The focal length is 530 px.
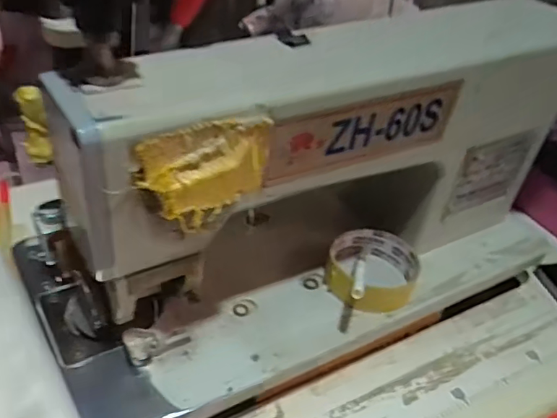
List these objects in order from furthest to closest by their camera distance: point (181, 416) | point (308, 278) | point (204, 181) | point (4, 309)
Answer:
point (308, 278), point (4, 309), point (181, 416), point (204, 181)

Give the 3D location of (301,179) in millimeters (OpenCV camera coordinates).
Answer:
(15, -20, 384)

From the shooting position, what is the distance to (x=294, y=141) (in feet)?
1.18

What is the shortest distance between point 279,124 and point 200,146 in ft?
0.19

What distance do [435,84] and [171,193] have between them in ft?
0.70

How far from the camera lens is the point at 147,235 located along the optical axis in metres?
0.33

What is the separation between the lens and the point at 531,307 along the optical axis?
58.4 centimetres

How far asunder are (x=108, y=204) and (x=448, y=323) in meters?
0.39

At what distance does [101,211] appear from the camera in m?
0.30

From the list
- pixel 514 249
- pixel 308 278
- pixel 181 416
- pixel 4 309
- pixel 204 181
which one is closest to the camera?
pixel 204 181

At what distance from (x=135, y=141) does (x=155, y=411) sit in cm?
19.8

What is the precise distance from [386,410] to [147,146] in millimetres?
310

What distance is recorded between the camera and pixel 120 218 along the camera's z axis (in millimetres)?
311

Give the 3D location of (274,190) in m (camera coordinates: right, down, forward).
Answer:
(-0.004, -0.012, 0.374)

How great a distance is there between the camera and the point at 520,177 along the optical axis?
0.56 metres

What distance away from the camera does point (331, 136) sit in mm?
375

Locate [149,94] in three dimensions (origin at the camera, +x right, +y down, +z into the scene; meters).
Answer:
(-0.076, -0.067, 0.310)

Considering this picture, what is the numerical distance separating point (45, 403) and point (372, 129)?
310mm

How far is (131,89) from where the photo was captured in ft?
1.01

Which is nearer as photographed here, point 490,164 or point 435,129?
point 435,129

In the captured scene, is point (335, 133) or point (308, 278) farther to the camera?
point (308, 278)

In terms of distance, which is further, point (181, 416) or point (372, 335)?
point (372, 335)

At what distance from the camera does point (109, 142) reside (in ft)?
0.91
